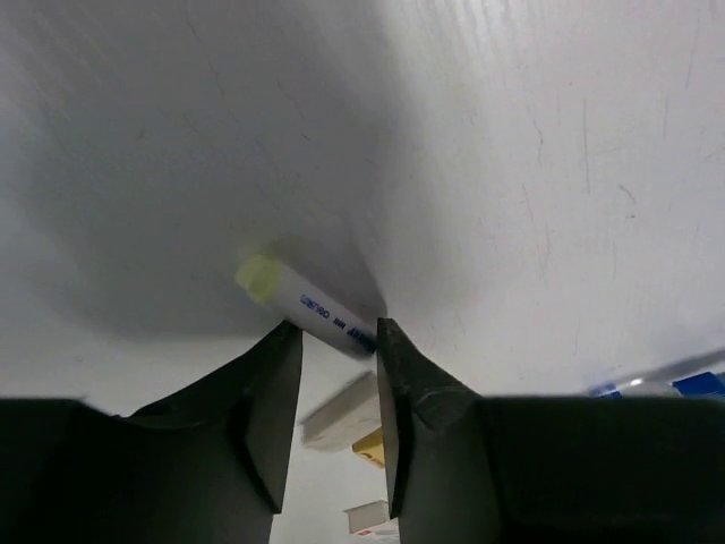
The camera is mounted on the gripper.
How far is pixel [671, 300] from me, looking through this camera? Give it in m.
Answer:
0.166 metres
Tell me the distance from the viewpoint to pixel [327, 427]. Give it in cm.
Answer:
19.2 centimetres
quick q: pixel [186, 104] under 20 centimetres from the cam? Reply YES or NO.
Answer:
YES
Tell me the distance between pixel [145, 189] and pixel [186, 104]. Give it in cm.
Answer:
2.4 centimetres
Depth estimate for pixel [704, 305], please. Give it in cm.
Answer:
17.2 centimetres
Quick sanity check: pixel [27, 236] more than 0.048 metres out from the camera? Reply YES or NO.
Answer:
YES
